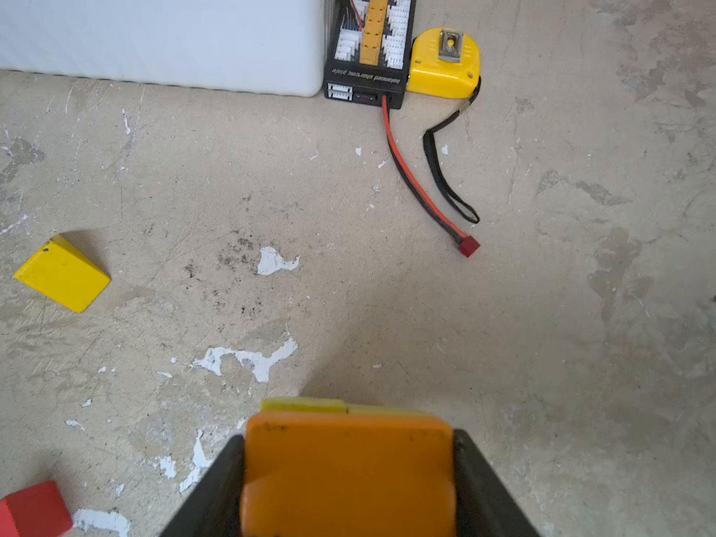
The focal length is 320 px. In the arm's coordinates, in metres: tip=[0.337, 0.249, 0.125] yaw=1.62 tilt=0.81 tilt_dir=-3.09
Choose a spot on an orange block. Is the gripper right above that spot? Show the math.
Orange block: pixel (348, 481)
Where the gripper would land: (337, 454)
Gap right in the image ~ 0.004 m
Gap up in the image ~ -0.006 m
Image right, in the arm's axes = (cos(yaw), sin(yaw)) = (cos(1.62), sin(1.62)) = (-0.049, 0.999)
Image up, in the arm's axes = (-sin(yaw), cos(yaw)) = (-0.999, -0.049)
Move = gap right * image right + gap up * image up = 0.004 * (-0.049, 0.999) + (-0.006) * (-0.999, -0.049) = (0.006, 0.004) m
Target = tip + move = (0.337, 0.249) + (0.006, 0.004) = (0.343, 0.253) m
Length of the move = sqrt(0.006**2 + 0.004**2) = 0.007 m
Lined up (within 0.02 m)? 0.007 < 0.02, so yes
